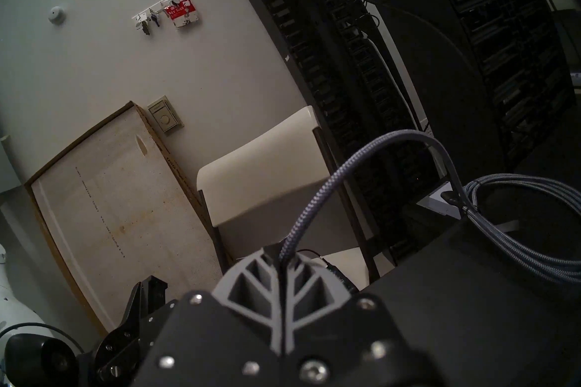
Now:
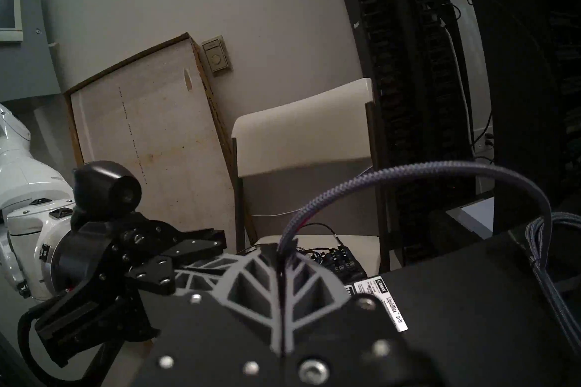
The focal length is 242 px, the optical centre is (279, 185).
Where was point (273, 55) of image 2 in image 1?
[218, 103]
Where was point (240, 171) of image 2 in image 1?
[214, 221]
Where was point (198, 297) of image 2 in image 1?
on the gripper
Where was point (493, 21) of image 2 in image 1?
[404, 28]
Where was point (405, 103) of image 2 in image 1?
[350, 117]
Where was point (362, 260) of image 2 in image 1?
[350, 275]
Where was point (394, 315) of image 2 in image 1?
hidden
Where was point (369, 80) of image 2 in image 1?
[310, 107]
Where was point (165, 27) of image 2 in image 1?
[108, 99]
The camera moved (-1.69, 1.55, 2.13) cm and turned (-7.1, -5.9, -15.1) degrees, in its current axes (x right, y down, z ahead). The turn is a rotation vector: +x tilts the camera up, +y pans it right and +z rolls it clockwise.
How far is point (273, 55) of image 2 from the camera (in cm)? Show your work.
Match in image 1: (218, 103)
Lens distortion: small
Without the rotation = (218, 103) rotated by (7.1, 5.9, 15.1) degrees = (269, 59)
Shift in x = 269 − 273 = -4 px, too small to triangulate
Depth by eye ≈ 92.2 cm
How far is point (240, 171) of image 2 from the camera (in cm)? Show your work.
Match in image 1: (214, 221)
Lens distortion: small
Without the rotation = (214, 221) rotated by (7.1, 5.9, 15.1) degrees = (237, 176)
Shift in y = 176 − 171 = 5 px, too small to triangulate
Depth by eye ≈ 83.1 cm
